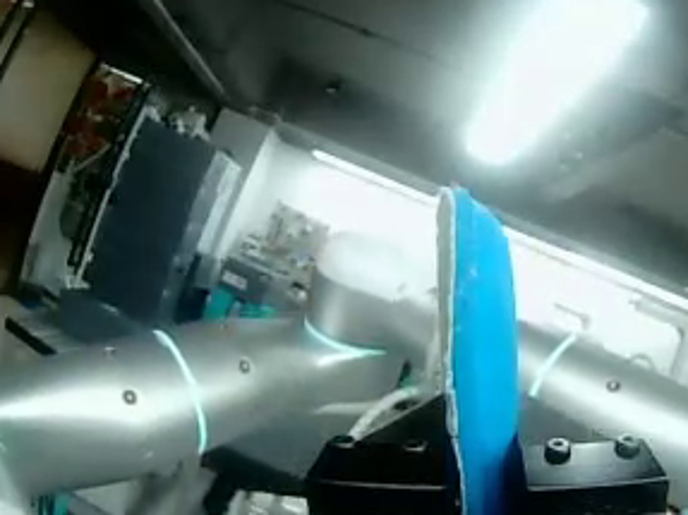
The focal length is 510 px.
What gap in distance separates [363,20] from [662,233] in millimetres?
4233

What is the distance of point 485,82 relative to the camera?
4176mm

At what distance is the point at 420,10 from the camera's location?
357.3 centimetres

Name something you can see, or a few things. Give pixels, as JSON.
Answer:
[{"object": "insole", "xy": [475, 346]}]

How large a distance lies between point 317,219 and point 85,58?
12.168 ft

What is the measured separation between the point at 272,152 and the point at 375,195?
1596mm

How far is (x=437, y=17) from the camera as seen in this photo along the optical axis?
140.05 inches

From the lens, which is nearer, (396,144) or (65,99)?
(65,99)

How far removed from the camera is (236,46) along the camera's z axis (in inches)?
201.31

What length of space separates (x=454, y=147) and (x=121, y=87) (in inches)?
151.49

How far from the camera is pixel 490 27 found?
3.29m

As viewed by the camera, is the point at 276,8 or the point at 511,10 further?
the point at 276,8

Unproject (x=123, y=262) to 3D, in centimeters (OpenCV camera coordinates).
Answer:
(-83.7, 3.1, 177.0)

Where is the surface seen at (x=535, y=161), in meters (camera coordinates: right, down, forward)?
(1.943, -0.985, 4.838)

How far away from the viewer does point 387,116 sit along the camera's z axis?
19.999ft

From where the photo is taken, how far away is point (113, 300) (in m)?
1.76

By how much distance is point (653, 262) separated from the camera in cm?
540.9

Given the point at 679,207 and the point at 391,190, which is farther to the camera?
the point at 391,190
